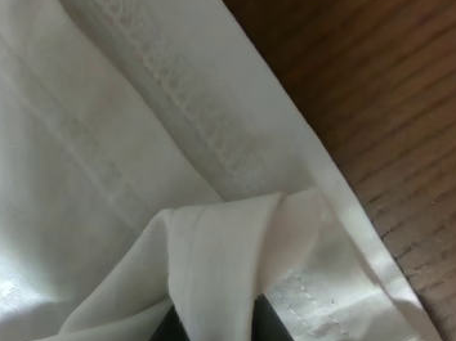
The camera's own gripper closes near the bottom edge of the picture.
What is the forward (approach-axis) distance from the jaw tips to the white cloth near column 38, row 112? Roughly 1.0 centimetres.
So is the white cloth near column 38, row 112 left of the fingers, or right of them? Left!
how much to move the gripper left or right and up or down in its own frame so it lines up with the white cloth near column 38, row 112 Left 3.7 centimetres and up 4.7 centimetres.
